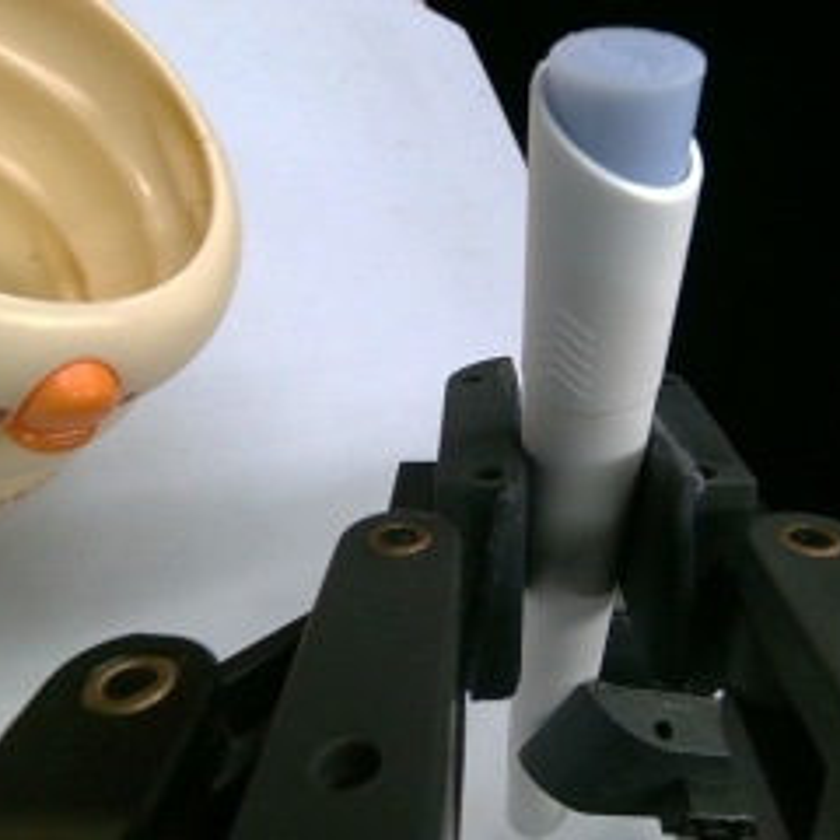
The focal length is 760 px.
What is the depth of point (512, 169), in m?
0.50
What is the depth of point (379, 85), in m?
0.42
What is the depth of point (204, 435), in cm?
25.1
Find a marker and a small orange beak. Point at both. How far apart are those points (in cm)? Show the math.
Marker: at (617, 78), depth ≈ 6.5 cm
Small orange beak: at (71, 400), depth ≈ 12.9 cm
Gap in the image plane ≈ 8.8 cm
Depth gap = 12.9 - 6.5 = 6.4 cm
Distance = √(gap in the image plane² + depth gap²) = √(8.8² + 6.4²) = 10.9 cm
